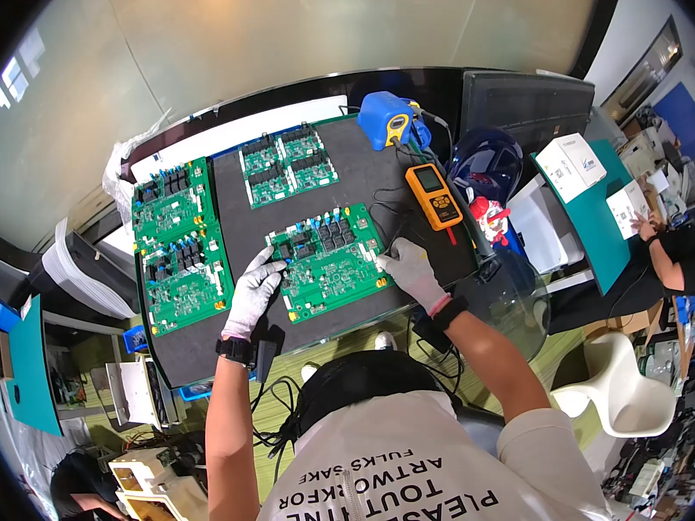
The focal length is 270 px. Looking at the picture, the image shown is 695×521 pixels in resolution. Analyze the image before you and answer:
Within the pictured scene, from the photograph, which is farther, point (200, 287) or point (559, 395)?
point (559, 395)

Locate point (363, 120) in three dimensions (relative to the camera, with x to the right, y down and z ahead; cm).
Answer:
(3.4, -32.6, 55.9)

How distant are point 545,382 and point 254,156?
179.9 centimetres

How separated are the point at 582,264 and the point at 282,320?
1.74 meters

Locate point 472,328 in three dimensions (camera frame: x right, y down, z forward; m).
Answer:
(0.172, 0.095, 0.333)

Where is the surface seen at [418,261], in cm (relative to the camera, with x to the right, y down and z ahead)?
(10.6, 0.2, 38.8)

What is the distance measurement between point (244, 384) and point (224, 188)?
40.0 centimetres

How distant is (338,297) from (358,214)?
0.17 meters

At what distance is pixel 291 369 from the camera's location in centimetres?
117.3

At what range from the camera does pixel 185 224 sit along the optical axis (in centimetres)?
46.5

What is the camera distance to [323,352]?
49.10 inches

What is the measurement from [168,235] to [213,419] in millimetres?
372

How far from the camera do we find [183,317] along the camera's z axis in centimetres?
42.6

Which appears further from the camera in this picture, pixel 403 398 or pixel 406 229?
pixel 406 229

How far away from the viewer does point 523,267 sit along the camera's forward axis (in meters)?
0.99

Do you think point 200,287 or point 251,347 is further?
point 200,287

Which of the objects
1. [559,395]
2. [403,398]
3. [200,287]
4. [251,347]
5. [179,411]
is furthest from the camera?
[559,395]

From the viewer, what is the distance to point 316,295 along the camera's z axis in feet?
1.50

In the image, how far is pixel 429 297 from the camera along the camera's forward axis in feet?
1.23

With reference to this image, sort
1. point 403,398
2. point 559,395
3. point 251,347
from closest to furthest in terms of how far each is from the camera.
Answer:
1. point 403,398
2. point 251,347
3. point 559,395

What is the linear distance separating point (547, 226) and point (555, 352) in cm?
83.1

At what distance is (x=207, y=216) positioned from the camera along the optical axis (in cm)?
47.8

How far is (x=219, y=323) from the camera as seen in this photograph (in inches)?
17.22
